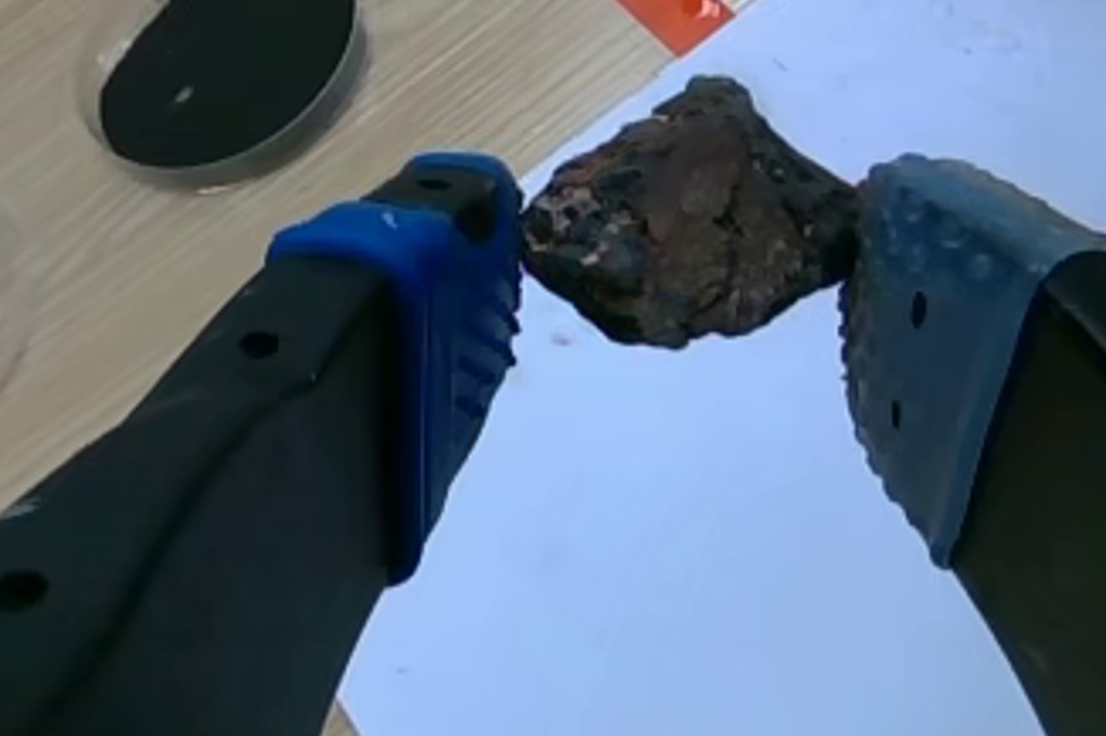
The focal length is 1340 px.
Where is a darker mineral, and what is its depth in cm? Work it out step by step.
Location: (693, 225)
Endpoints: (572, 305), (801, 158)
Apparent size = sqrt((801 - 572)^2 + (305 - 158)^2) = 272 px
Actual size ≈ 3.0 cm
Depth = focal length * actual size / apparent size = 1340 * 3.0 / 272 = 14.8 cm
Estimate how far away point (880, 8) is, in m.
0.35
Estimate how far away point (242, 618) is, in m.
0.09
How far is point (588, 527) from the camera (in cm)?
29.9
